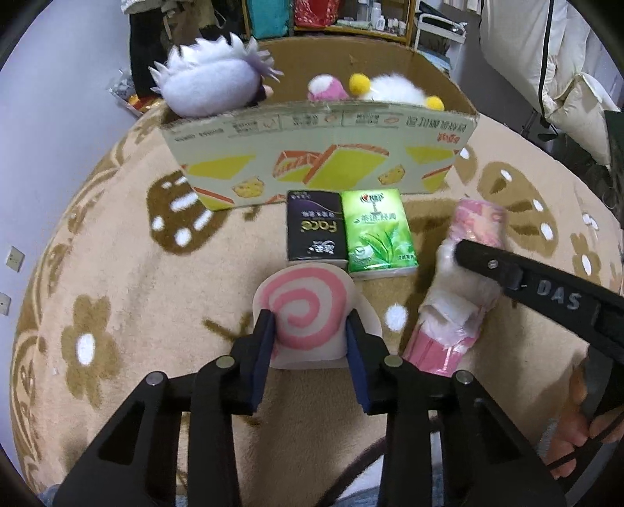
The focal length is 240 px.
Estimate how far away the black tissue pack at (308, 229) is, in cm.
18.3
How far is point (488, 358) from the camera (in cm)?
15.9
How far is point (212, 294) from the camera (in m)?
0.188
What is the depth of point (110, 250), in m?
0.201
